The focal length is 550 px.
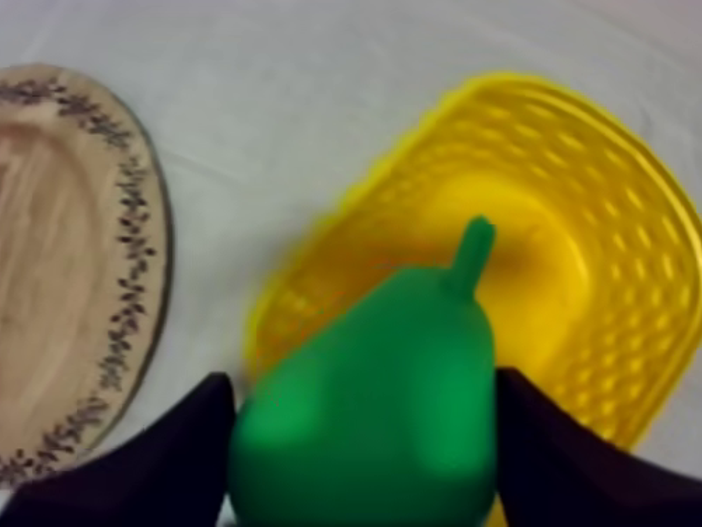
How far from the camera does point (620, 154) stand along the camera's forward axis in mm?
257

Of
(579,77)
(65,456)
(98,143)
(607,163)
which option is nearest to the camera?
(607,163)

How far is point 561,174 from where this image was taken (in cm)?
30.4

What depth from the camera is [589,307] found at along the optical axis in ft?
1.065

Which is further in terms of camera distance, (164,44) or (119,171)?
(164,44)

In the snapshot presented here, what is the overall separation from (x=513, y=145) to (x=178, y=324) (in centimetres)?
22.9

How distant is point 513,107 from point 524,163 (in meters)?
0.057

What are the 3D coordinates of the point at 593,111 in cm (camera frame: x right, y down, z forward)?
(11.9, -7.6, 24.3)

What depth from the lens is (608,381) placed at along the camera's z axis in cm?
27.0

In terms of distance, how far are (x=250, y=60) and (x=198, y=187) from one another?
9.6 centimetres

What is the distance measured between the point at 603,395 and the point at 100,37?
0.417 m

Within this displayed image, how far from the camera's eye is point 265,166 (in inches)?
13.43

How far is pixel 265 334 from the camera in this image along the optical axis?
224 millimetres

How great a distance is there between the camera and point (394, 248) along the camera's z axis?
12.93 inches

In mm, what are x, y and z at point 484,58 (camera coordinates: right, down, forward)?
(93, -146, 358)

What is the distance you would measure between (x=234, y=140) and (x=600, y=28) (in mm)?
290

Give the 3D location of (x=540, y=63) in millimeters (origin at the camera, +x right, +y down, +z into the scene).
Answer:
(135, -145, 359)

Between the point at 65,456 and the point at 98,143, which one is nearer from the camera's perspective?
the point at 65,456

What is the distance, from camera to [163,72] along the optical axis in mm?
351

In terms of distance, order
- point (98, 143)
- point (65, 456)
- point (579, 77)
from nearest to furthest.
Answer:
point (65, 456) → point (98, 143) → point (579, 77)

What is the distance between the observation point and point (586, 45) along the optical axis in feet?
1.191

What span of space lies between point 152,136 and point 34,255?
0.115 meters

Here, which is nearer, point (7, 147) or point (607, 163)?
point (607, 163)
